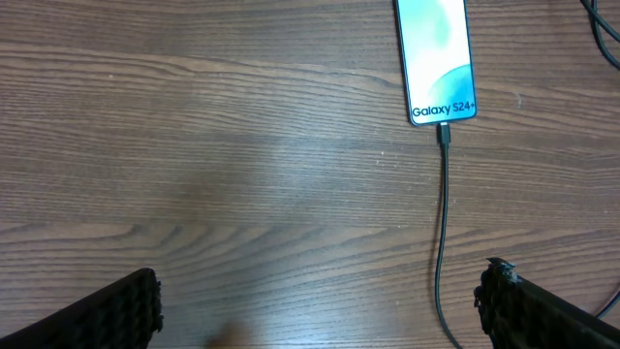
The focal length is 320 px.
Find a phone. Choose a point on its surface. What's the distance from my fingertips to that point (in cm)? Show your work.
Where the fingertips would meet: pixel (307, 286), depth ≈ 9.5 cm
Phone: pixel (436, 51), depth ≈ 32.7 cm
Forward = object depth - fingertip depth = 32.7 - 9.5 = 23.2 cm
Right of the fingertips ≈ 13.2 cm
Down from the fingertips ≈ -16.2 cm
Distance = √(forward² + right² + down²) = √(23.2² + 13.2² + (-16.2)²) = 31.2 cm
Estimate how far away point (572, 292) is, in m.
0.371
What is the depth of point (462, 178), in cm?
34.5
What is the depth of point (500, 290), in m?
0.086
